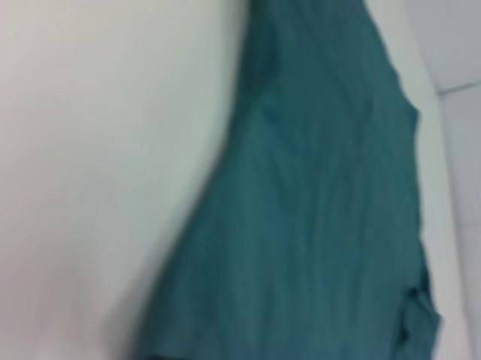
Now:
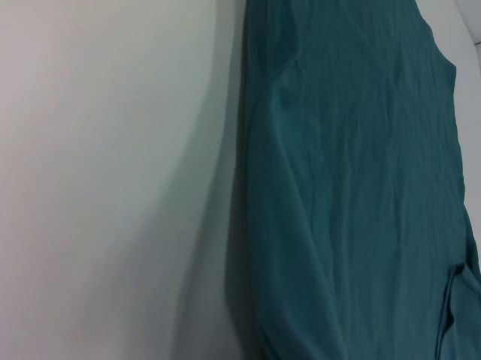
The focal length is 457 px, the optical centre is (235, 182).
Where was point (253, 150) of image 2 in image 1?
[239, 153]
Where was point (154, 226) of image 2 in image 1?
[153, 202]
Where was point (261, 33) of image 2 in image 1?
[251, 56]
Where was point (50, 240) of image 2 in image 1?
[71, 198]
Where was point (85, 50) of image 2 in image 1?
[108, 49]
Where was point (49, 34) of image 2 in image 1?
[82, 31]
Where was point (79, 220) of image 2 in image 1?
[94, 186]
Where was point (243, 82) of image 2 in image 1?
[233, 95]
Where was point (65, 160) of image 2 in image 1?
[86, 135]
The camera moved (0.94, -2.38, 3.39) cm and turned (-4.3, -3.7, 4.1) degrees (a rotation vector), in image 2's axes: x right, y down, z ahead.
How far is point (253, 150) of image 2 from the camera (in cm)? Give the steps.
Same point in image 1: (239, 153)
Lens distortion: small
Without the rotation = (239, 153) rotated by (4.3, 3.7, -4.1) degrees = (265, 117)
Parallax in y = 117 - 150 = -33 px
Pixels from centre = 117 - 182 = -65 px
Depth = (focal length * move down - pixels from centre * move ahead) / parallax = (457 * (-2.38) - (-65) * 3.39) / (-33) = (-1087.66 - (-220.35)) / (-33) = -867.31 / (-33) = 26.3 cm
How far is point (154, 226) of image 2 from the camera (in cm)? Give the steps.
Same point in image 1: (153, 202)
Lens distortion: small
Without the rotation = (153, 202) rotated by (4.3, 3.7, -4.1) degrees = (184, 172)
Parallax in y = 172 - 226 = -54 px
Pixels from centre = 172 - 182 = -10 px
Depth = (focal length * move down - pixels from centre * move ahead) / parallax = (457 * (-2.38) - (-10) * 3.39) / (-54) = (-1087.66 - (-33.9)) / (-54) = -1053.76 / (-54) = 19.5 cm
